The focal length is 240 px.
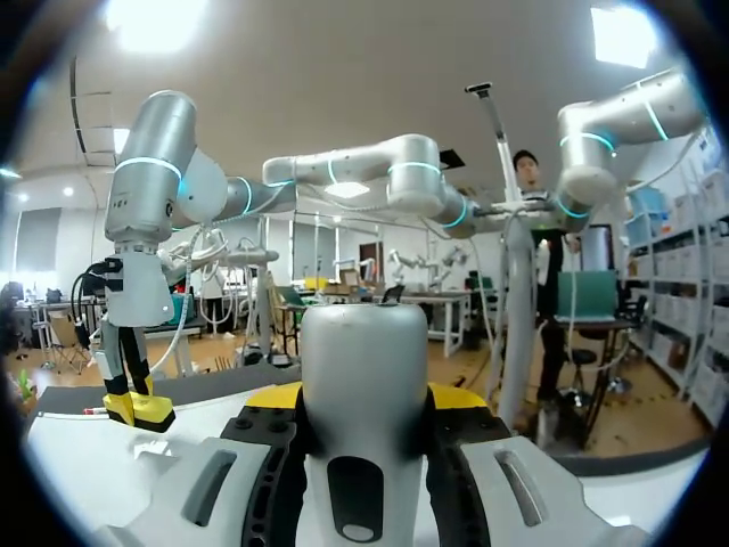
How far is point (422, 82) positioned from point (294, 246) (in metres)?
4.08

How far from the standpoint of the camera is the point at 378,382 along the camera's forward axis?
71 millimetres

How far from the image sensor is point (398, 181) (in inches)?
19.39

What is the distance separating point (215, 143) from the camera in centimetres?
209.5

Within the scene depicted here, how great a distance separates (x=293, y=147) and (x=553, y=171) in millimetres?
3678

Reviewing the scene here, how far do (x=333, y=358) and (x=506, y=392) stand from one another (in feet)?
3.13

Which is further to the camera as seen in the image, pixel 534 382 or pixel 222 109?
pixel 222 109

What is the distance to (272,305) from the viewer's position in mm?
2168

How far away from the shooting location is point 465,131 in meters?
2.22

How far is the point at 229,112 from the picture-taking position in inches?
64.39

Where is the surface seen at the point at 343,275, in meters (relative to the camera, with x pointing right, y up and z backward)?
(-0.491, 0.126, -4.357)

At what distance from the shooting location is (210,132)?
6.100 feet

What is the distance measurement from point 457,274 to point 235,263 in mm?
4064

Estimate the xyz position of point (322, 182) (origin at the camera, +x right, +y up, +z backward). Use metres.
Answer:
(-0.127, 0.265, -0.597)

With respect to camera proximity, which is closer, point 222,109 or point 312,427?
point 312,427

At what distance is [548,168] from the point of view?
249.1 cm

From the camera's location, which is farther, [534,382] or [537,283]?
[534,382]
